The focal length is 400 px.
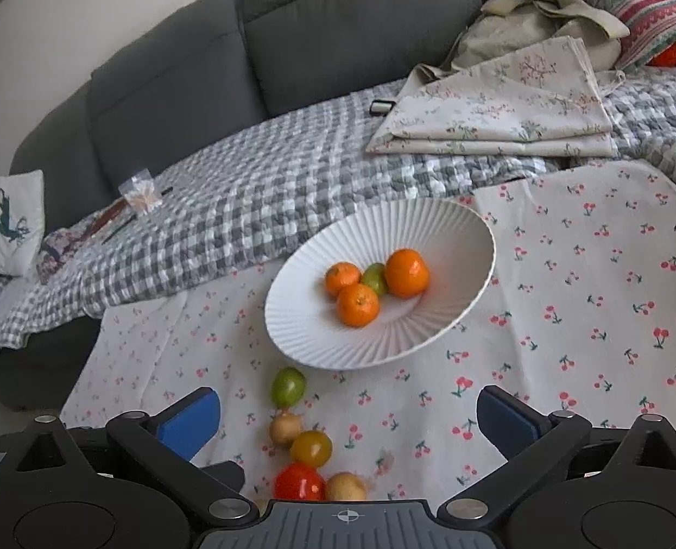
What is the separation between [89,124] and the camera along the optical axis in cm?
106.9

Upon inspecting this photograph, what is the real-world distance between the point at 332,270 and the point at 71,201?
1.184 m

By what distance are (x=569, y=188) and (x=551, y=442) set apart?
36.6 centimetres

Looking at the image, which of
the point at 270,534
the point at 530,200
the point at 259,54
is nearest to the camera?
the point at 270,534

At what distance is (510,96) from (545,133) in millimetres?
123

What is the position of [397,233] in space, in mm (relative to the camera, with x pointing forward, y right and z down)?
(415, 61, -43)

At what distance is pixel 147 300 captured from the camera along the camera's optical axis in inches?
23.05

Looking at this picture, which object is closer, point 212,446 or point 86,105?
point 212,446

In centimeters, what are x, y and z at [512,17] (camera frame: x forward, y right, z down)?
(58.2, 31.1, -47.4)

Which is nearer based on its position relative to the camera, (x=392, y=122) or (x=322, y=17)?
(x=392, y=122)

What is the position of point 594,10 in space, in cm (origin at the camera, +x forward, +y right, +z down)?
(39.9, 35.9, -38.4)

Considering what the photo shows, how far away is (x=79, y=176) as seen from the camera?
110.9 cm

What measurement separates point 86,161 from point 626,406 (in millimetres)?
1416

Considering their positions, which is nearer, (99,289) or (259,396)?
(259,396)

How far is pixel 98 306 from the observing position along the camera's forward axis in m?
0.619

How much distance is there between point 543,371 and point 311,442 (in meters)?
0.173

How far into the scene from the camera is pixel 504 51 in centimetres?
54.0

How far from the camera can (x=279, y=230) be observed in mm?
504

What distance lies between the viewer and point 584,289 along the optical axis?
0.932 feet

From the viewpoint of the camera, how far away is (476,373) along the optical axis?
280 millimetres

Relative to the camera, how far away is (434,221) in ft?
1.281

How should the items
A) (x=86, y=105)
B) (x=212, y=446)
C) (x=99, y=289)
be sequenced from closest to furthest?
(x=212, y=446) → (x=99, y=289) → (x=86, y=105)

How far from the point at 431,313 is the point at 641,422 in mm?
245
